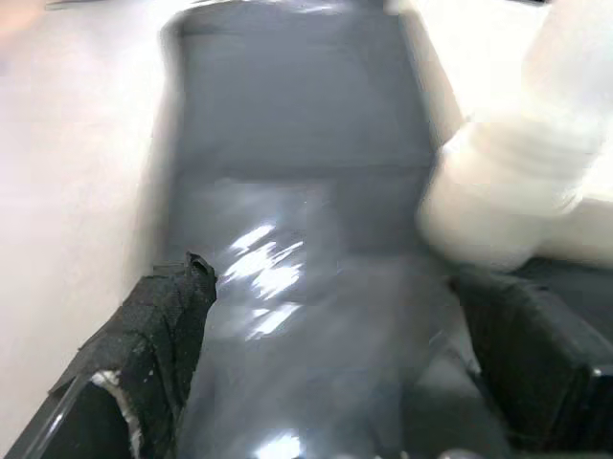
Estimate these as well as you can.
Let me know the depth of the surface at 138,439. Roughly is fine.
0.06 meters
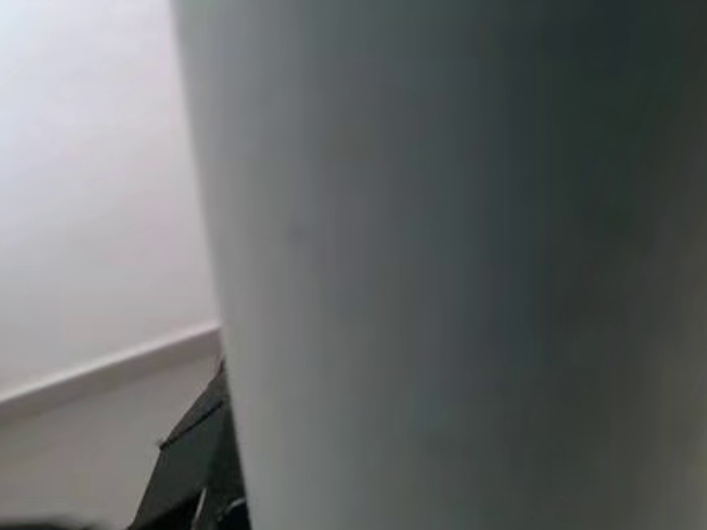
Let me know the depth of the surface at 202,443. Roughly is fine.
0.07 meters
